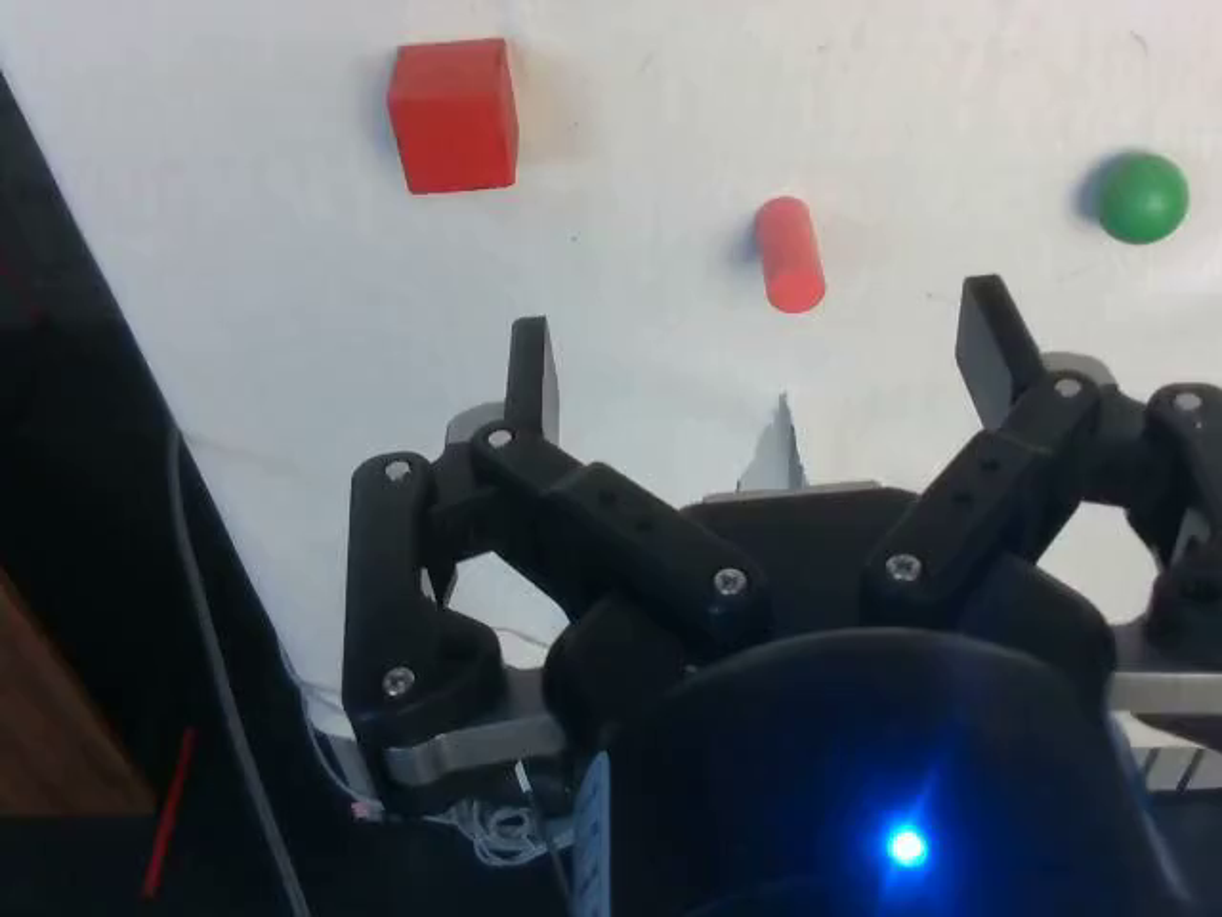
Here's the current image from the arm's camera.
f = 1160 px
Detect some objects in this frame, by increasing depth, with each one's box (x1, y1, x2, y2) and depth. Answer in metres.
- red cube: [388, 38, 517, 193]; 0.517 m
- green ball: [1100, 153, 1190, 245]; 0.569 m
- red cylinder: [754, 197, 825, 313]; 0.580 m

